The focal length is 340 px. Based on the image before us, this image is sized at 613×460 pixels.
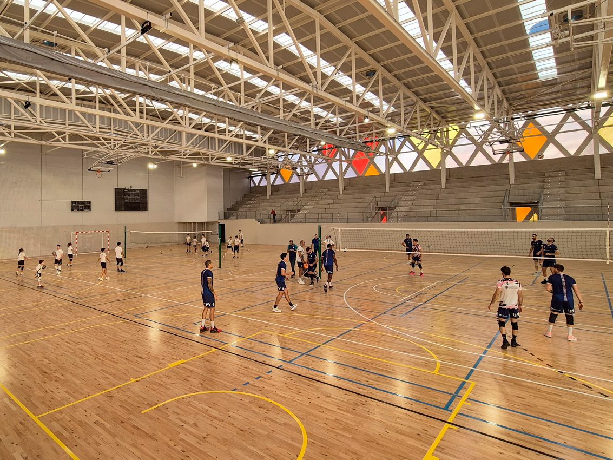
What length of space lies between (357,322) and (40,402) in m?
7.14

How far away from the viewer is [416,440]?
449cm

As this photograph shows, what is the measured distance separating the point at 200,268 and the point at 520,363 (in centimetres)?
1739

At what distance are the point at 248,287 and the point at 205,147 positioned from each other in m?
20.4

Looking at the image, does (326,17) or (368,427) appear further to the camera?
(326,17)

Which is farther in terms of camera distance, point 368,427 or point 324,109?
point 324,109

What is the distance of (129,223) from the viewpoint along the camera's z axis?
33865mm

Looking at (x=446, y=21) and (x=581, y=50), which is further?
(x=581, y=50)

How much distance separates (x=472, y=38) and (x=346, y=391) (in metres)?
15.2

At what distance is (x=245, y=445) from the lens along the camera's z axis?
444 centimetres

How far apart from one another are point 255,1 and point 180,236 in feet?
104

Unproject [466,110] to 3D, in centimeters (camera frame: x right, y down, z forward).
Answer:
(1178, -879, 2503)

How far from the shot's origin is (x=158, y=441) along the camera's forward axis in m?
4.56

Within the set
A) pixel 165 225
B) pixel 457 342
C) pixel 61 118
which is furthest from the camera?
pixel 165 225

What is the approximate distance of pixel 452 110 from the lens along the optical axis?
984 inches

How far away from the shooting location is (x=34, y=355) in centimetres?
750

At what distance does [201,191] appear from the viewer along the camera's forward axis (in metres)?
37.7

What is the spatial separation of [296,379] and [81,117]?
57.3ft

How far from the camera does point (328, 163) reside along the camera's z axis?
39287 millimetres

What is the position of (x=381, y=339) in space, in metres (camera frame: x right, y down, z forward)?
(1.81, 2.65, 8.18)

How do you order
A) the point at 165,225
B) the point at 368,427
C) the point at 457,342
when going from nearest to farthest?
1. the point at 368,427
2. the point at 457,342
3. the point at 165,225

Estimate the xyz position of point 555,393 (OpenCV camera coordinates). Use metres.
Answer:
(4.12, 2.71, 5.65)

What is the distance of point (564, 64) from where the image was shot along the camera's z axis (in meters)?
17.4
